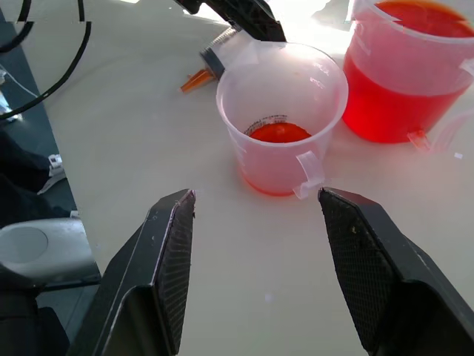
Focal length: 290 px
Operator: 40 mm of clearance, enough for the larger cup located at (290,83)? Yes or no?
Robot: no
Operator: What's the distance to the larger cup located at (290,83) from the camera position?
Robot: 21 cm or so.
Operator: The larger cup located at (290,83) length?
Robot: Around 10 cm long.
